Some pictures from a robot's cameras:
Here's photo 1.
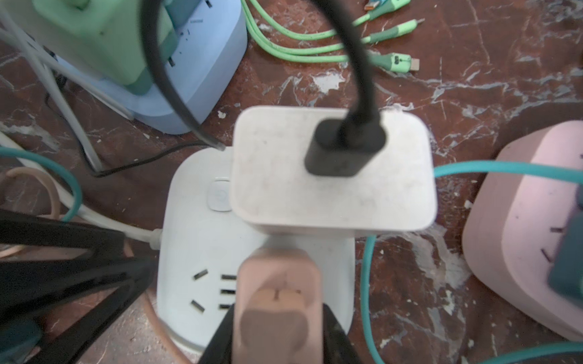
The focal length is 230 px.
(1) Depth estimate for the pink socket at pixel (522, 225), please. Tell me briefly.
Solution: Approximately 12.2 cm.
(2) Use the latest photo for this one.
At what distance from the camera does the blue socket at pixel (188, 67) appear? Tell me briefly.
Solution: The camera is 12.9 cm from the blue socket at pixel (188, 67).
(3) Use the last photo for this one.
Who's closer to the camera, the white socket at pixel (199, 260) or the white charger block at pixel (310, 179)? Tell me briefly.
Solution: The white charger block is nearer the lens.
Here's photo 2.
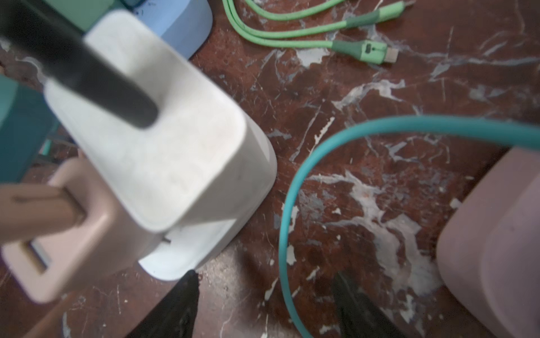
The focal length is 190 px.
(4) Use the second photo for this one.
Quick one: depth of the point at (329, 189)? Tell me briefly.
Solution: 11.7 cm.
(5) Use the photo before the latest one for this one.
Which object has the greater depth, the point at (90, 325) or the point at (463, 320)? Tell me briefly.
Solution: The point at (463, 320), it's more distant.
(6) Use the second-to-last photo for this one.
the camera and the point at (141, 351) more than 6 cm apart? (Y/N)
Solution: Y.
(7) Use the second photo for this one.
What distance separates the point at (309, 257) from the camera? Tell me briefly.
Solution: Looks like 11.4 cm.
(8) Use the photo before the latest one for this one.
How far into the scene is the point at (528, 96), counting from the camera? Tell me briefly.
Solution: About 16.9 cm.
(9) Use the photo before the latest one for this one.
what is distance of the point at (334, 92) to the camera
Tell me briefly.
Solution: It's about 16.4 cm away.
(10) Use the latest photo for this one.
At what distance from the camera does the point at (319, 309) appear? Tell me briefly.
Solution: I'd say 10.9 cm.
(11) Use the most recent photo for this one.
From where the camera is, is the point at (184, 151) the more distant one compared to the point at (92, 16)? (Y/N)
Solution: N.
